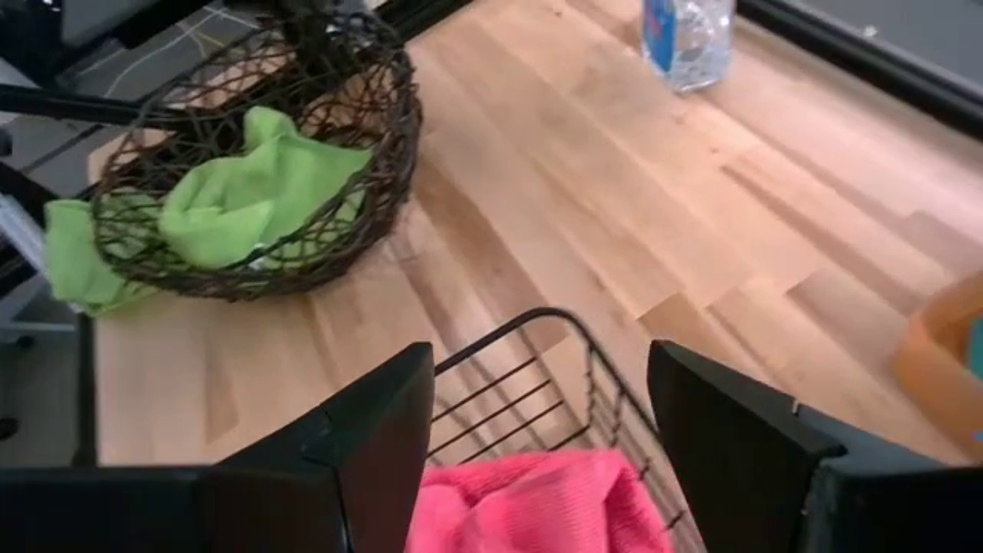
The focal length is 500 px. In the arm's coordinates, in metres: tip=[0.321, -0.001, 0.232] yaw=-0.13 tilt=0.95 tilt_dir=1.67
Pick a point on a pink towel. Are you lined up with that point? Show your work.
Pink towel: pixel (530, 501)
Spot straight below the gripper: (629, 490)
Offset right in the image ≈ -0.049 m
Offset up in the image ≈ -0.006 m
Image right, in the arm's axes = (cos(yaw), sin(yaw)) = (cos(-0.13), sin(-0.13)) = (0.992, -0.130)
Image up, in the arm's axes = (-sin(yaw), cos(yaw)) = (0.130, 0.992)
Move = offset right × image right + offset up × image up = -0.049 × (0.992, -0.130) + (-0.006) × (0.130, 0.992) = (-0.049, 0.000) m
Target = tip + move = (0.321, -0.001) + (-0.049, 0.000) = (0.272, -0.001) m
Distance to move = √((-0.049)² + 0.000²) = 0.049 m
Lined up (within 0.02 m)? 0.049 ≥ 0.02, so no
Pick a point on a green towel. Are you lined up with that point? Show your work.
Green towel: pixel (248, 197)
Spot straight below the gripper: (629, 490)
Offset right in the image ≈ -0.290 m
Offset up in the image ≈ 0.242 m
Image right, in the arm's axes = (cos(yaw), sin(yaw)) = (cos(-0.13), sin(-0.13)) = (0.992, -0.130)
Image up, in the arm's axes = (-sin(yaw), cos(yaw)) = (0.130, 0.992)
Move = offset right × image right + offset up × image up = -0.290 × (0.992, -0.130) + 0.242 × (0.130, 0.992) = (-0.256, 0.278) m
Target = tip + move = (0.321, -0.001) + (-0.256, 0.278) = (0.065, 0.277) m
Distance to move = √((-0.256)² + 0.278²) = 0.378 m
Lined up (within 0.02 m)? 0.378 ≥ 0.02, so no
